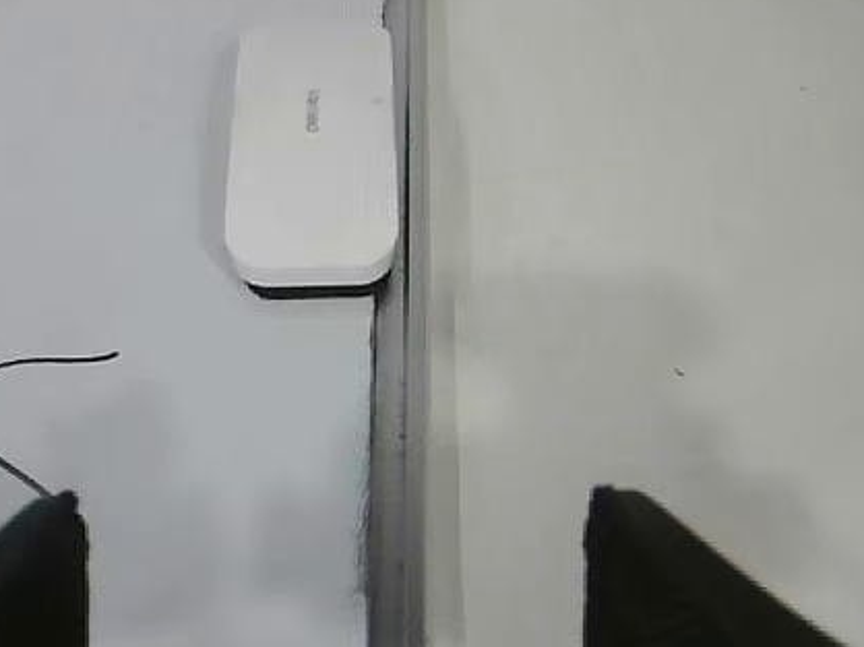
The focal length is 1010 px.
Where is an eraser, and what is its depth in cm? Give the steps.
Pixel: (313, 158)
Edges: (227, 155), (394, 148)
Span in the image = √((394 - 227)² + (155 - 148)²) = 167 px
Actual span ≈ 6.1 cm
Distance = focal length · actual span / span in the image = 1010 · 6.1 / 167 = 36.9 cm
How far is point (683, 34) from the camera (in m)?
0.46
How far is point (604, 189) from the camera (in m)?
0.41
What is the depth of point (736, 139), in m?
0.42
